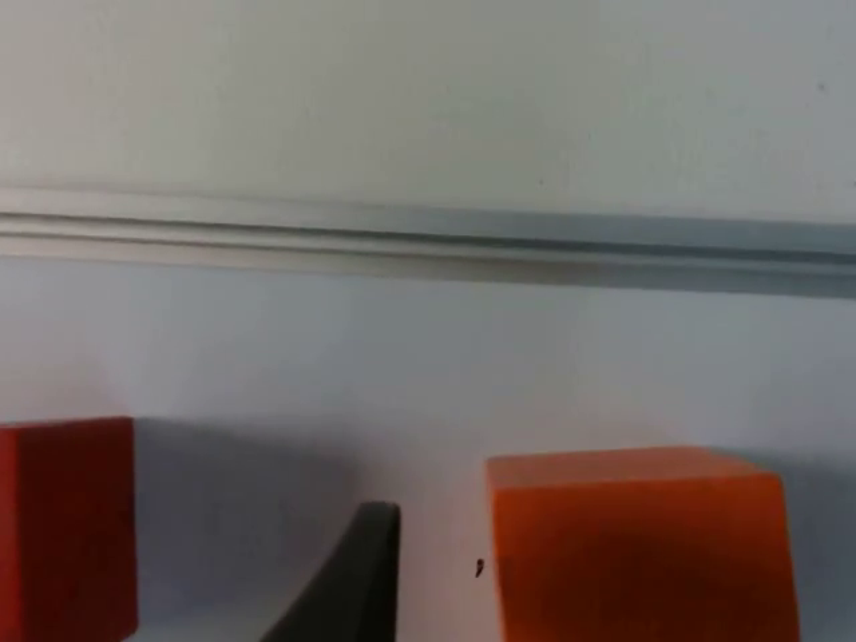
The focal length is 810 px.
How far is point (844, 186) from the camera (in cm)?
19.2
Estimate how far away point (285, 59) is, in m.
0.202
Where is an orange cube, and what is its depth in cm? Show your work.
Pixel: (639, 545)
Edges: (494, 544), (788, 544)
Apparent size = 788 - 494 = 294 px
Real size ~ 4.8 cm
Distance from the camera = focal length * real size / apparent size = 810 * 4.8 / 294 = 13.2 cm
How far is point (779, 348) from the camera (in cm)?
18.6
